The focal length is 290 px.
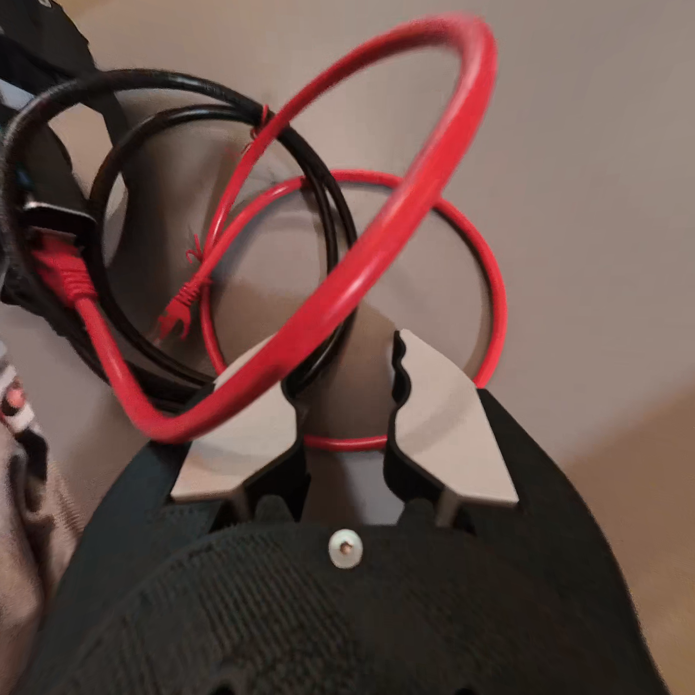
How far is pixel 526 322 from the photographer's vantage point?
14.5 centimetres

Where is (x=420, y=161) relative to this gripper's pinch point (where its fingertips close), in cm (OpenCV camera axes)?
(1.1, -2.0, -10.3)

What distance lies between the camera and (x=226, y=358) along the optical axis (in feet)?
0.52

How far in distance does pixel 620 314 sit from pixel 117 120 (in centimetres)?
27.7

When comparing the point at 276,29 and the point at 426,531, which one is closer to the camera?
the point at 426,531

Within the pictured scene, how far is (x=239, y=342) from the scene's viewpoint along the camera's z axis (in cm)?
15.9

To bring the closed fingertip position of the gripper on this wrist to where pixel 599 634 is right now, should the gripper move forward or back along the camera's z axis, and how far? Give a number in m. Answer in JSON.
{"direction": "back", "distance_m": 0.101}

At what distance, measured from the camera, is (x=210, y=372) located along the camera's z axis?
0.517 feet

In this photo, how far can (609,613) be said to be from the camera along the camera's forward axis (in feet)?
0.15

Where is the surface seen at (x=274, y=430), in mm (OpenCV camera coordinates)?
(-19, 22, 77)

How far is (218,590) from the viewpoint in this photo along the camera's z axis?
4.5 centimetres

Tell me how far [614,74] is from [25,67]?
28.9 cm

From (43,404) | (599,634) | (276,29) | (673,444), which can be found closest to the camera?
(599,634)

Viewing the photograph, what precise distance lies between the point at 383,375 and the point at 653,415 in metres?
0.12

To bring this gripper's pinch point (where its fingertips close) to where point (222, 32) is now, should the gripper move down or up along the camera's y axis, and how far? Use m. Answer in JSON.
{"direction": "up", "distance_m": 0.197}

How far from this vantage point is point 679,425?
0.431 ft

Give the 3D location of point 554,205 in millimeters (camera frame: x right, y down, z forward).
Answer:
(107, -74, 151)

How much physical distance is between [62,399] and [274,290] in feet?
0.44

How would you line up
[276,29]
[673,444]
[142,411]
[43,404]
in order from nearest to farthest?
[142,411] < [673,444] < [43,404] < [276,29]

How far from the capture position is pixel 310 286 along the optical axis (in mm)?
159

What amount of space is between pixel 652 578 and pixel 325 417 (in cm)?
15.7

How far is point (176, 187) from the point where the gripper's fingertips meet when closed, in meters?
0.14

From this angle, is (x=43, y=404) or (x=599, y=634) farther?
(x=43, y=404)

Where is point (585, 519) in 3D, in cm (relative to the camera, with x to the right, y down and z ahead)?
(4.8, 3.5, 5.9)

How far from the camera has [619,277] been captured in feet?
0.47

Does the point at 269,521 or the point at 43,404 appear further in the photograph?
the point at 43,404

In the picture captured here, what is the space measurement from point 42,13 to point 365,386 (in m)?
0.24
